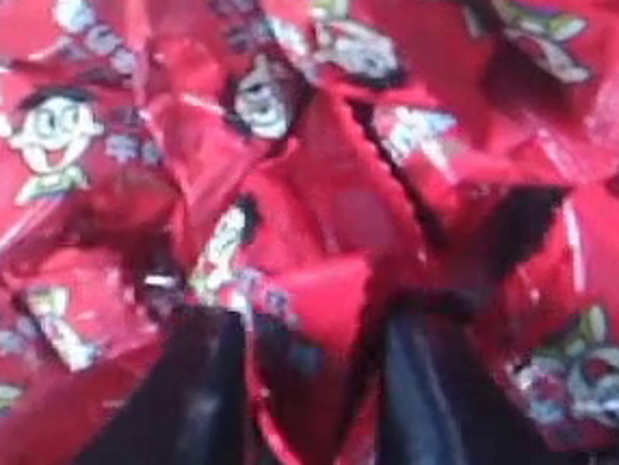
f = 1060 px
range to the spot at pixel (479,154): 12.6 cm
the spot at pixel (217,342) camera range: 10.6 cm
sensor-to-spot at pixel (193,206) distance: 13.8 cm
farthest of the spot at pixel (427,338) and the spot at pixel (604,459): the spot at pixel (604,459)
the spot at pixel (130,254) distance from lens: 14.4 cm
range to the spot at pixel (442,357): 10.3 cm
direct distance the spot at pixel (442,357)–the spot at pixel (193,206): 4.7 cm
